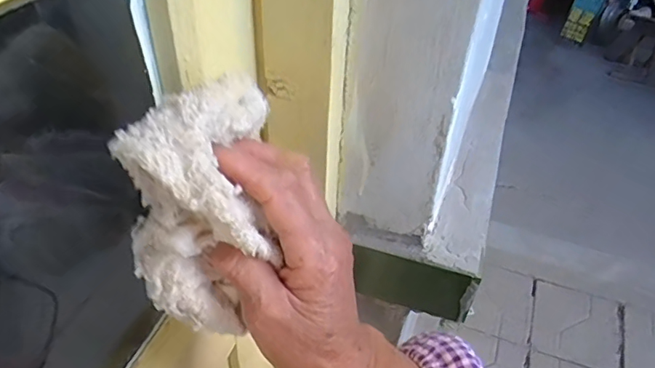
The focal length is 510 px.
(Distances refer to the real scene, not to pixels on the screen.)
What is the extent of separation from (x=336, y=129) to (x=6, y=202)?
1.099 m

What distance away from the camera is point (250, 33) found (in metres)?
0.356

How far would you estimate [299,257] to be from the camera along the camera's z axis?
26.2 cm

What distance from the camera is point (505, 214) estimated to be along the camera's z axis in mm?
1986

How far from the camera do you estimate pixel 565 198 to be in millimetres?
2096

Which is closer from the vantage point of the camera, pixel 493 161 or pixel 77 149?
pixel 493 161

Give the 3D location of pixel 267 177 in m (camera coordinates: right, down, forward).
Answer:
(-0.029, -0.003, 0.260)

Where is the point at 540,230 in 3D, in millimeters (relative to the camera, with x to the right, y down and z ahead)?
(852, 184, 1980)

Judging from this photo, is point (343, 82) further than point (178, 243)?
Yes

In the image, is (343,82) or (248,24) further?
(343,82)

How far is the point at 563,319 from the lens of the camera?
170.1cm

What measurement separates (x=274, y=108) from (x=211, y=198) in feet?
0.518

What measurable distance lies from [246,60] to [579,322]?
5.649 feet

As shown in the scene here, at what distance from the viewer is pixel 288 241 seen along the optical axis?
0.263 metres

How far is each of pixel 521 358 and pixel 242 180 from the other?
1602mm

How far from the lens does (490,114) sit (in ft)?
2.277

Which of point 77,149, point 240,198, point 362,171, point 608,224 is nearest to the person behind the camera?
point 240,198

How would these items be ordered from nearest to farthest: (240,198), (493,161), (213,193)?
(213,193) < (240,198) < (493,161)

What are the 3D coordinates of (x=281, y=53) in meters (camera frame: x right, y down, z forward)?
(-0.030, -0.089, 0.358)

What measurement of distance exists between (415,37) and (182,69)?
0.519 ft

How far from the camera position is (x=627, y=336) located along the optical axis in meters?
1.654

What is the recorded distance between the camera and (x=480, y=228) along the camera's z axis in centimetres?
51.8

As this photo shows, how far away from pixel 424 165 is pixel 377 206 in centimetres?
6.9
